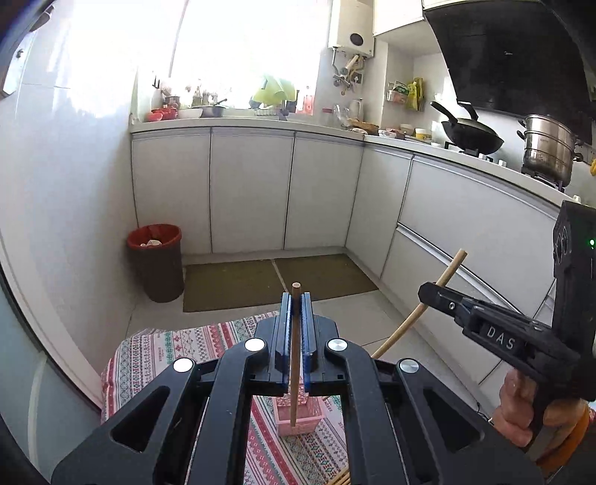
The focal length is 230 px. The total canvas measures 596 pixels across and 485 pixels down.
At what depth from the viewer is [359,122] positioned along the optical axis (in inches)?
50.29

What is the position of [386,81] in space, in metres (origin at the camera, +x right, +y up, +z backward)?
(0.610, 1.129, -1.222)

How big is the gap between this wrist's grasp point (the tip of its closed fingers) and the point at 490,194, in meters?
0.75

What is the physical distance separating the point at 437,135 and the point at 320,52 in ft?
3.37

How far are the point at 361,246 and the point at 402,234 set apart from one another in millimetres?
342

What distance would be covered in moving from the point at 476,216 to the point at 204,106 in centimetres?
142.9

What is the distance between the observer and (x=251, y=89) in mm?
1343

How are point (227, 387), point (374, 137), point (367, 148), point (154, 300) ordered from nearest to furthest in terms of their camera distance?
point (227, 387)
point (154, 300)
point (374, 137)
point (367, 148)

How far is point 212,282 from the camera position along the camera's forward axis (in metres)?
1.10

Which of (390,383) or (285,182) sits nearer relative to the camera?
(390,383)

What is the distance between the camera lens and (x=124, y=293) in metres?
0.75

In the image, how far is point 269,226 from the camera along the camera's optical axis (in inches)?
48.21

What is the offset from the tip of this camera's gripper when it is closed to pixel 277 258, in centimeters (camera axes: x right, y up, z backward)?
(-12.3, -5.2, -123.7)

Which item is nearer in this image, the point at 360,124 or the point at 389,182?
the point at 389,182

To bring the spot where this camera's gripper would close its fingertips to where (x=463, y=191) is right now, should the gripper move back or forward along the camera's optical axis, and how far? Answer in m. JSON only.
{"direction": "forward", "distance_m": 0.501}

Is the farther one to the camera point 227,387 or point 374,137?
point 374,137

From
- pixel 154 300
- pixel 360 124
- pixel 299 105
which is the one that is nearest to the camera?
pixel 154 300

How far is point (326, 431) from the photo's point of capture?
324 mm

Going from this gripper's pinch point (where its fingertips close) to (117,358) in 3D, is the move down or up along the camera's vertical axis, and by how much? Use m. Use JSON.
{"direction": "down", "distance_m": 0.236}

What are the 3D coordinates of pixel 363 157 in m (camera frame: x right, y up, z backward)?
(0.363, 0.484, -1.186)

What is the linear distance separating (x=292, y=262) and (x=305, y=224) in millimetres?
243

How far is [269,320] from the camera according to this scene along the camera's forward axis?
0.10m

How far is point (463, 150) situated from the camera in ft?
2.65

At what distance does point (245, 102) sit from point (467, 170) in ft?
4.71

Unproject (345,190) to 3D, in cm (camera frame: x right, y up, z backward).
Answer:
(26.7, 30.5, -126.1)

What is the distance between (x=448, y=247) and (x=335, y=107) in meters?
1.21

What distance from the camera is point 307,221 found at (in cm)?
128.5
